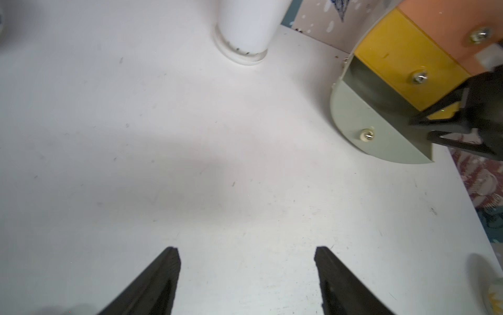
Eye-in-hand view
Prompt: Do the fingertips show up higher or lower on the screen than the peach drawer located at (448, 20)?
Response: lower

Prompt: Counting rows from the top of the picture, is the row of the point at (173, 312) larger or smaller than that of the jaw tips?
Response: larger

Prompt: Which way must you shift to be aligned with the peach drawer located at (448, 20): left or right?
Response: right

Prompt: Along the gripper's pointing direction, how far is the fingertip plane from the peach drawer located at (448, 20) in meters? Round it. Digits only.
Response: 0.25

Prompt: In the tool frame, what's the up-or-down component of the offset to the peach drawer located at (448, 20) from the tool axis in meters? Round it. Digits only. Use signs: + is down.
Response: -0.13

